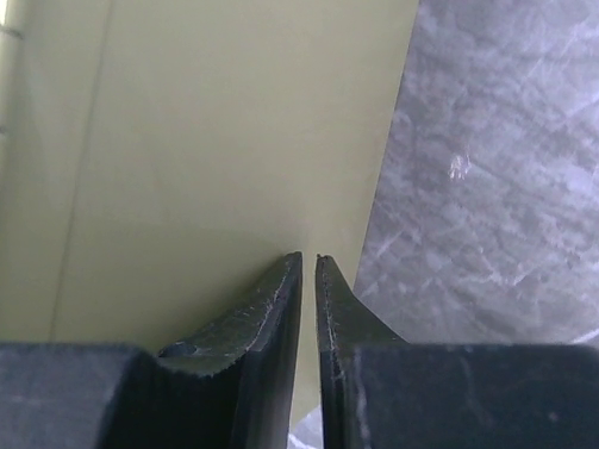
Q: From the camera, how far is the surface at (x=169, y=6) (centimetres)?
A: About 8.6 cm from the camera.
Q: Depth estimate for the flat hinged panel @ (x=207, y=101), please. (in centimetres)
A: Somewhere near 10.2 cm.
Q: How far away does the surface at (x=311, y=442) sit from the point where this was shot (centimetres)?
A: It's 23.3 cm away.
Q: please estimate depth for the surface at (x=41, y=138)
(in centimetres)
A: The camera is 7.1 cm from the surface at (x=41, y=138).
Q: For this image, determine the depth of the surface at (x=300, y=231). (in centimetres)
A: It's about 15.8 cm away.
